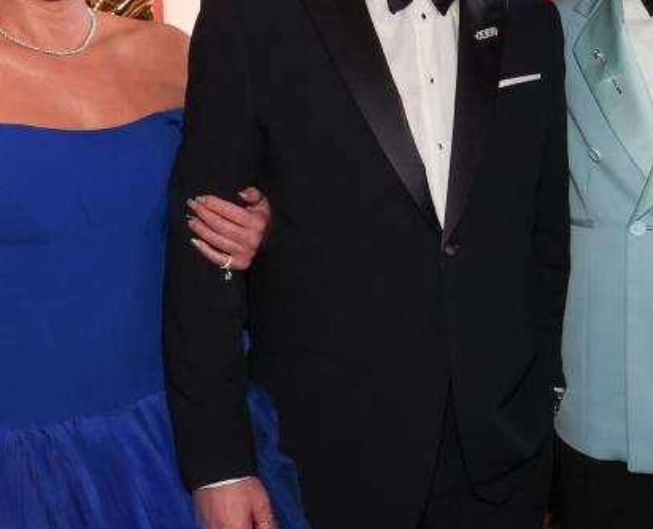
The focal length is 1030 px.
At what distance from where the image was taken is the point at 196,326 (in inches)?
62.2

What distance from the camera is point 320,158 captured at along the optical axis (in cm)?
158

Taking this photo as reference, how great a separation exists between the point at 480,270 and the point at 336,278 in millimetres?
228

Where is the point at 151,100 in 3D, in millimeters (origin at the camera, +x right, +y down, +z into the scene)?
(-280, -269, 1733)

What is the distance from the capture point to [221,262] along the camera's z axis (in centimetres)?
157

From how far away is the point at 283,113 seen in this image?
5.17 feet

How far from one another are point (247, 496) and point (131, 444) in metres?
0.20

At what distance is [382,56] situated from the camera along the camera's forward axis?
1.59 m

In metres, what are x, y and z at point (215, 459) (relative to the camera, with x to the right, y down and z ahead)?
(-0.16, 0.28, 1.56)

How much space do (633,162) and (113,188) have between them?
861mm

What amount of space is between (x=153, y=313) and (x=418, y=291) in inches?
16.8

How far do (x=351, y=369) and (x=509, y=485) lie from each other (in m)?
0.34

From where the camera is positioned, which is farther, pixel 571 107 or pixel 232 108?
pixel 571 107

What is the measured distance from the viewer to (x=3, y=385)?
5.29 ft

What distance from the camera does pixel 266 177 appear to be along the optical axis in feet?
5.36

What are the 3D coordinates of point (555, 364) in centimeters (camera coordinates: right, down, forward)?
(40, 18, 179)

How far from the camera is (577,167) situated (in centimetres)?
184

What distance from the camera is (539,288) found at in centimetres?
181

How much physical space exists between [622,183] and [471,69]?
35cm

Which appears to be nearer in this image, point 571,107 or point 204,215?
point 204,215
